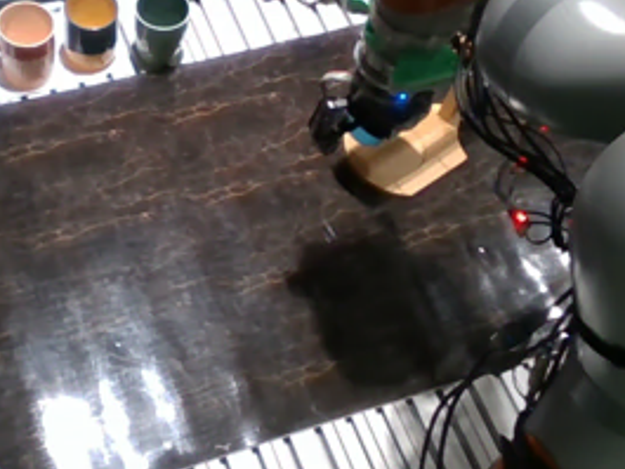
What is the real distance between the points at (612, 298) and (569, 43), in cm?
20.6
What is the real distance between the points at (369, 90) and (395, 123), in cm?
13.9
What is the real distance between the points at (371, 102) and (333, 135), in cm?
7.9
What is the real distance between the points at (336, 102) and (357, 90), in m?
0.030
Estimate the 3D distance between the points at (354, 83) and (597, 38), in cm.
42.5
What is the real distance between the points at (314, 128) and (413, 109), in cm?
13.0
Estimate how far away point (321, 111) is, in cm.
124.9
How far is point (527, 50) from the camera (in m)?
0.843
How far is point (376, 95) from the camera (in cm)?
119.6
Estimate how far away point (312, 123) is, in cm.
127.3
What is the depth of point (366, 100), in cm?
121.1
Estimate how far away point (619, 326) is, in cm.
77.1
